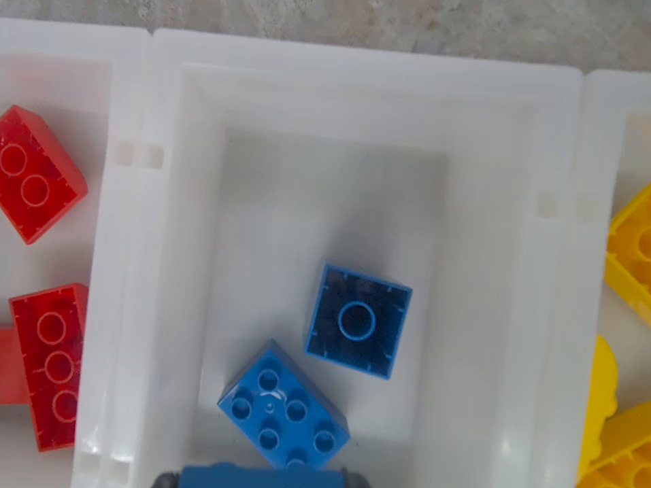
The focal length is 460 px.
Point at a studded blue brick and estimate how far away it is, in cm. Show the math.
Position in the image: (277, 406)
Opposite edges: (254, 442), (315, 386)
Size in pixels = sqrt((315 - 254)**2 + (442 - 386)**2) = 83 px
True size ~ 3.3 cm
Distance = focal length * true size / size in pixels = 460 * 3.3 / 83 = 18.3 cm
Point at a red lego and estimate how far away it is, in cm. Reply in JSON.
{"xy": [19, 160], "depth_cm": 20.1}
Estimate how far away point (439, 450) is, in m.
0.17
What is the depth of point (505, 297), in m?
0.13
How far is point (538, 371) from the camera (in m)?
0.13
